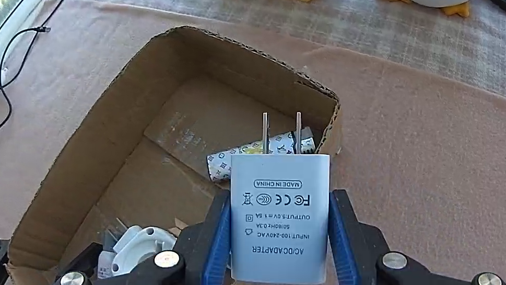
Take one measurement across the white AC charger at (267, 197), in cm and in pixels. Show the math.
Real span ≈ 3.4 cm
Edges: (230, 196), (328, 199)
Span in pixels = √((328 - 230)² + (199 - 196)²) = 98 px
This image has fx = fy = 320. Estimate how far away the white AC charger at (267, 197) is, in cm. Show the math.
Distance from the camera = focal length × real span / span in pixels = 320 × 3.4 / 98 = 11.1 cm
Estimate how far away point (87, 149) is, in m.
0.232
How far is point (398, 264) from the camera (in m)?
0.073
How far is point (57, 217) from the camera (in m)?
0.221
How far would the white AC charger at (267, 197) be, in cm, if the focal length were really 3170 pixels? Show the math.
Distance from the camera = focal length × real span / span in pixels = 3170 × 3.4 / 98 = 110.0 cm
